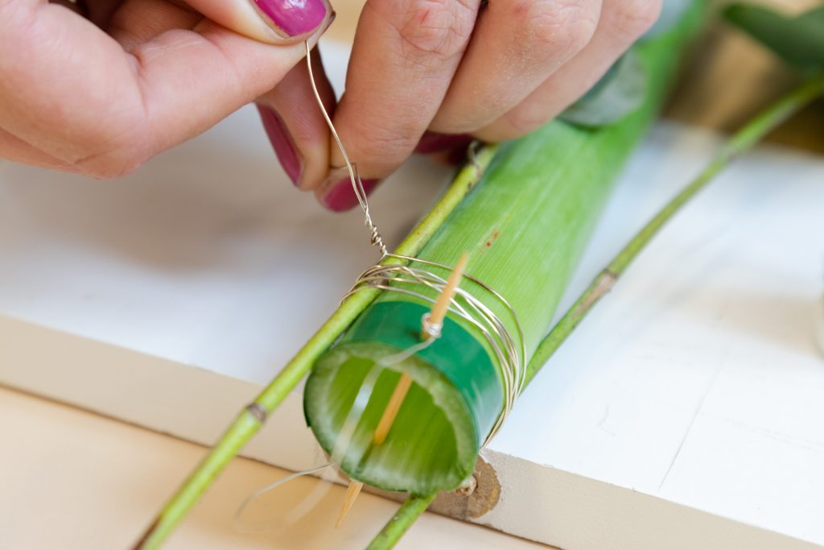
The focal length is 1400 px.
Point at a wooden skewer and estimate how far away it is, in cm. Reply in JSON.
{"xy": [406, 379], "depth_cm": 28.9}
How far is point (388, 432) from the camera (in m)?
0.302
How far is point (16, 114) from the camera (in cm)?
28.7
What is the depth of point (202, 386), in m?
0.341
